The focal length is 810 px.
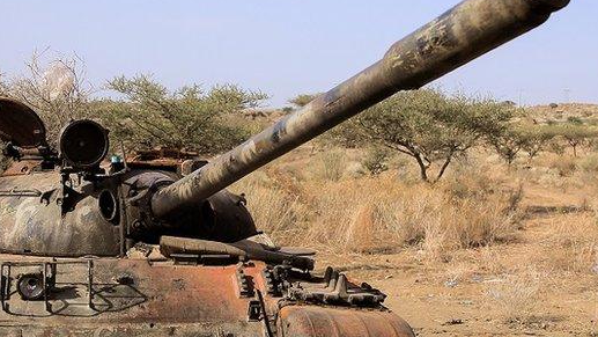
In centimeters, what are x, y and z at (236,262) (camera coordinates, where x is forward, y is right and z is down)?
(620, -48, 72)

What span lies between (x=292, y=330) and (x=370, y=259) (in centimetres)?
996

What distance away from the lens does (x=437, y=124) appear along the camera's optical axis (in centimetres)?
2183

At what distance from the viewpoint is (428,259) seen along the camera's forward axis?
14723mm

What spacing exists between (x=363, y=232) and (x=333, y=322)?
10912 millimetres

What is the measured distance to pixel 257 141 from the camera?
495 cm

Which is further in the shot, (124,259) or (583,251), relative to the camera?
(583,251)

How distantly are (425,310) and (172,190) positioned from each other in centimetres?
606

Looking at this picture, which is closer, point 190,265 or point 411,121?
point 190,265

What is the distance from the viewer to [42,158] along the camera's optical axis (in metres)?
7.43

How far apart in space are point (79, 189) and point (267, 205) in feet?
33.8

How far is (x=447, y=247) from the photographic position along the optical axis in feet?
51.1

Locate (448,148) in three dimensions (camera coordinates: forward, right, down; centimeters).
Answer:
(2184, 405, -53)

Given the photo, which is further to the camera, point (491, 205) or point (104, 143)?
point (491, 205)

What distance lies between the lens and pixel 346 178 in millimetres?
21819

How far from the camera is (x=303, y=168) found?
1107 inches

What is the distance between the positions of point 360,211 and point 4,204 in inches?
391

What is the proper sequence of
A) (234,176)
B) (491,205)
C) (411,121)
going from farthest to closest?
1. (411,121)
2. (491,205)
3. (234,176)

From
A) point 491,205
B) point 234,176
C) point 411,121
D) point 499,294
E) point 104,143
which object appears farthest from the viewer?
point 411,121

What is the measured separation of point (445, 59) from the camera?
11.8ft

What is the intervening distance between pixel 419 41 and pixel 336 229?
12869mm

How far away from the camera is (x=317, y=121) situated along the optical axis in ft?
14.6

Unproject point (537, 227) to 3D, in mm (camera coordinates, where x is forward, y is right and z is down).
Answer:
(17888, 5326, 1319)
